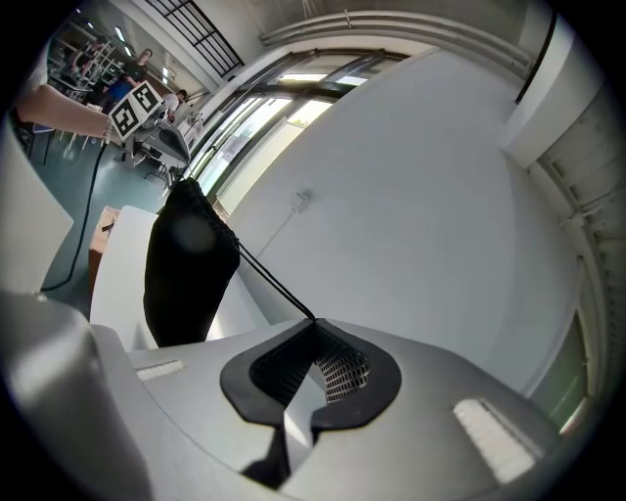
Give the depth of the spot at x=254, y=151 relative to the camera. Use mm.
Roughly 1566 mm from the viewpoint.
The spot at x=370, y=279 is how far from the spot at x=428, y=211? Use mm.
Close to 420 mm.
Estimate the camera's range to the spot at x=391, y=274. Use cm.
It's 58.7 cm away.
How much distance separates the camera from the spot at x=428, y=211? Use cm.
Somewhere near 57.5 cm.
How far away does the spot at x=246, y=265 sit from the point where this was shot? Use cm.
About 81.8 cm from the camera.
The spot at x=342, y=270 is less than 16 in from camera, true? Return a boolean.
false
